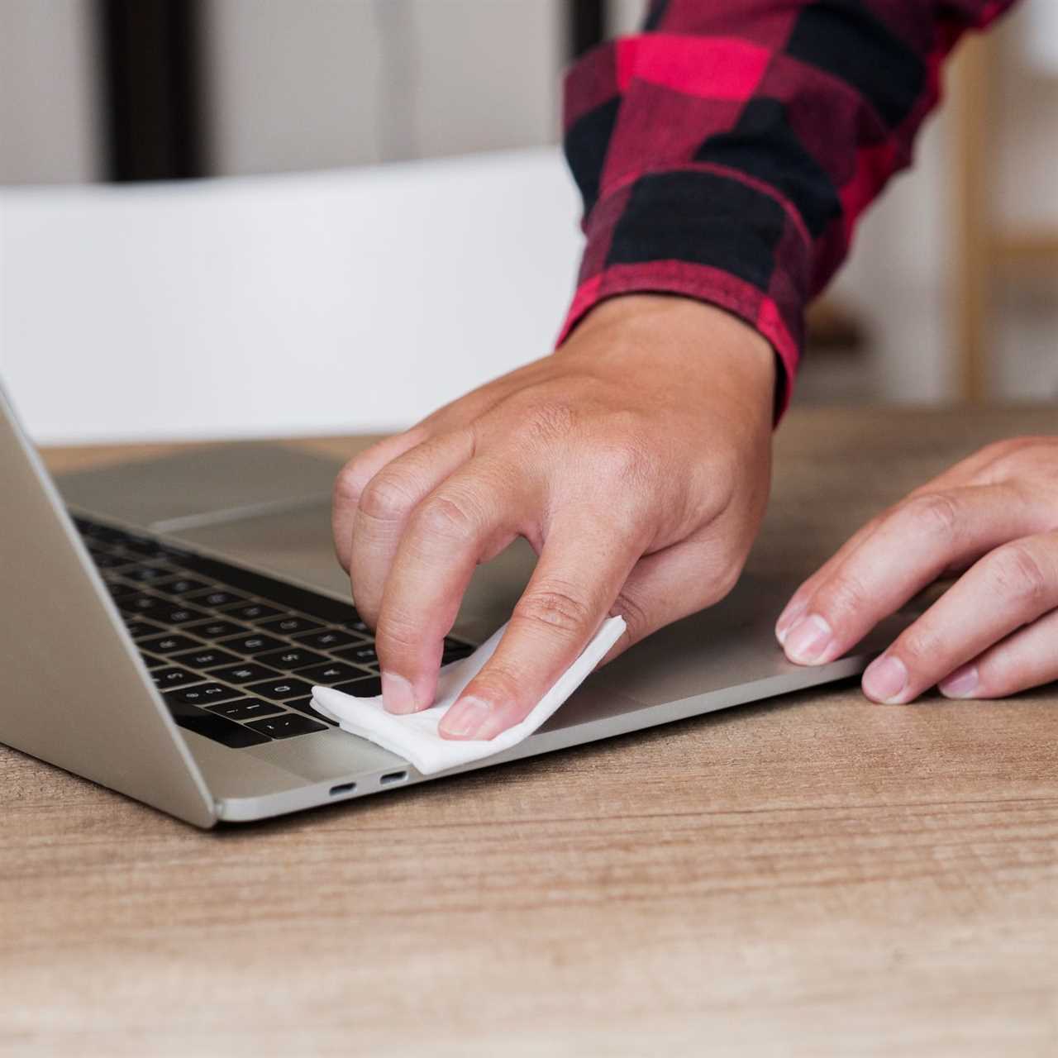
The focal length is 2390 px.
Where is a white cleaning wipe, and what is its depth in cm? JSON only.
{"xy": [450, 687], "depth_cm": 72.6}
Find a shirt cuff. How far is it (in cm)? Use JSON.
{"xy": [702, 254], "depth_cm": 89.0}
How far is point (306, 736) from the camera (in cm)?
69.6
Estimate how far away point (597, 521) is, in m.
0.739
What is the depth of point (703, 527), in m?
0.789
